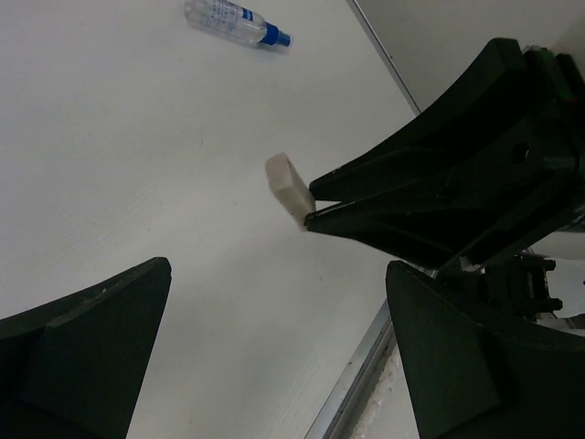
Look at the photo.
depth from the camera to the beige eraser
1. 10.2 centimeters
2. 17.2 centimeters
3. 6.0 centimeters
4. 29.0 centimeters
2
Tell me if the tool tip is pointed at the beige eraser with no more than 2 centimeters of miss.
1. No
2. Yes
2
